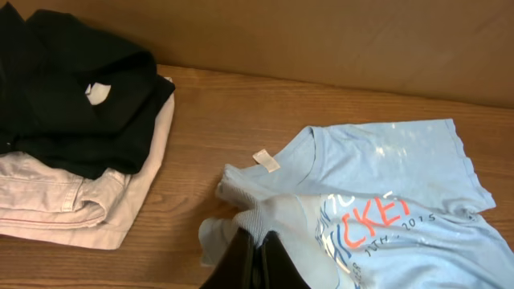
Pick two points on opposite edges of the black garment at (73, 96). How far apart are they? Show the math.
Actual span ≈ 17.6 cm
Endpoints: (54, 167), (92, 29)
Span in the image = sqrt((92 - 54)^2 + (167 - 29)^2) = 143 px
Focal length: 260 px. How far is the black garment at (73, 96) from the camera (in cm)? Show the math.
Depth = focal length * actual span / span in the image = 260 * 17.6 / 143 = 32.0 cm
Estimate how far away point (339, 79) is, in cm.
52.9
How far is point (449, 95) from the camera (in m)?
0.568
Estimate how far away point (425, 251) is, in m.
0.414
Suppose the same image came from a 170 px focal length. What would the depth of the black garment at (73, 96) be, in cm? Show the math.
Depth = focal length * actual span / span in the image = 170 * 17.6 / 143 = 20.9 cm
